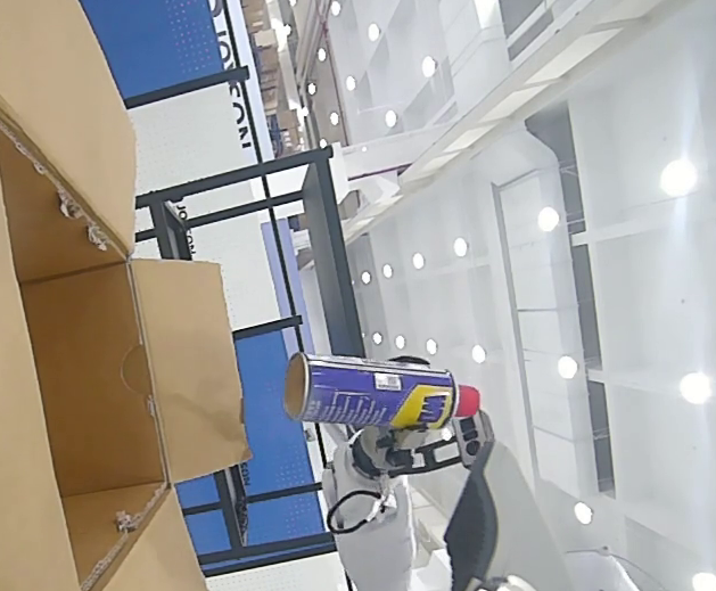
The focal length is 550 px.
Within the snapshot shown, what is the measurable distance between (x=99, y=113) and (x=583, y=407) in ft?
19.148

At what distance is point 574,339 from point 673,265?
1.024 meters

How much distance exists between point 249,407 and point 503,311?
3692mm

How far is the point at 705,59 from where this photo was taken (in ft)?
15.309

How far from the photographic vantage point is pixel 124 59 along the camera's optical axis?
311.6 centimetres

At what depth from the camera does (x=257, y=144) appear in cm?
335.5

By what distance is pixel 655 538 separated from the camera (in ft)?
16.433

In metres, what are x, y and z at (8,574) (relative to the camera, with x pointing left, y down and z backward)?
(0.086, 0.068, -0.111)

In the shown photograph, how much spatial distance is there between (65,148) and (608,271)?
18.148 feet

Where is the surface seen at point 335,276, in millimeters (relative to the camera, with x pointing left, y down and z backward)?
(46, -39, -1160)

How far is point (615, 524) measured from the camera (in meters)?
5.295

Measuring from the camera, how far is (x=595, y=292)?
548.4cm

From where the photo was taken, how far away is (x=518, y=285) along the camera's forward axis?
6066mm

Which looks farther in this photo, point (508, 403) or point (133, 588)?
point (508, 403)

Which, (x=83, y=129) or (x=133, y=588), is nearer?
(x=133, y=588)

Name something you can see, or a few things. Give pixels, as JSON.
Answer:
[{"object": "distant spray can", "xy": [372, 393]}]

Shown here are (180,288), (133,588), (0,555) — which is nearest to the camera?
(0,555)

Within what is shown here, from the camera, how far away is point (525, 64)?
16.592 feet
